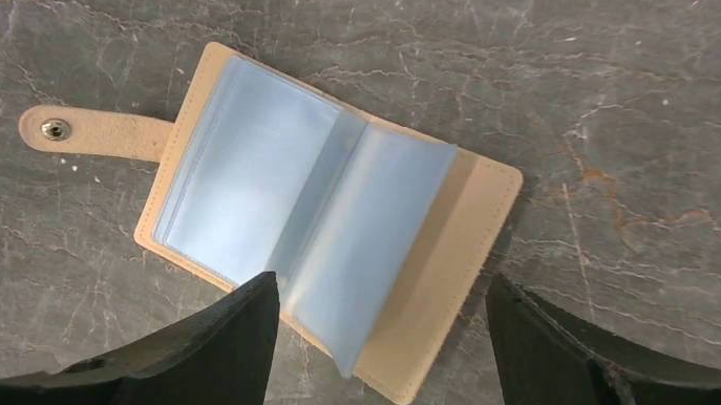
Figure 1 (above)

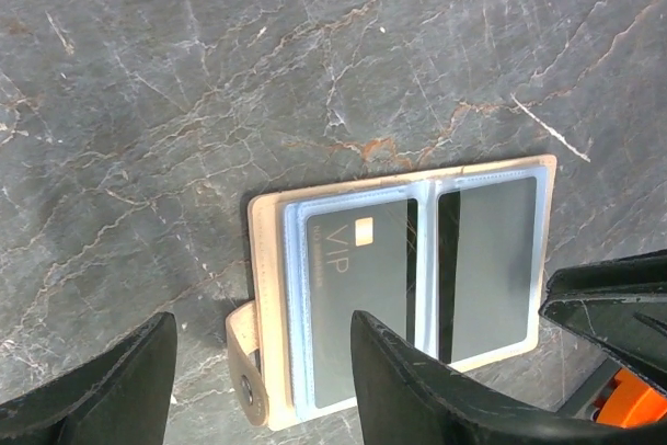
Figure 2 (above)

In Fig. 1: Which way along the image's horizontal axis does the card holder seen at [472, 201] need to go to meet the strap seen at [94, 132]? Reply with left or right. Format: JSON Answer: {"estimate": "left"}
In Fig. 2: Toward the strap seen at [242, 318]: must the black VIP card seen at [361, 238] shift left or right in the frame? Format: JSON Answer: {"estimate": "left"}
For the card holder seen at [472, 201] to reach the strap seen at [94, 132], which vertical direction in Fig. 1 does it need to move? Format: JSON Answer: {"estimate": "up"}
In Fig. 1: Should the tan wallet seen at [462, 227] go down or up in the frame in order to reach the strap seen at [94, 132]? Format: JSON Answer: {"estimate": "up"}
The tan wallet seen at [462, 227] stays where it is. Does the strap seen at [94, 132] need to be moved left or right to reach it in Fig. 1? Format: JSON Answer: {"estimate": "right"}
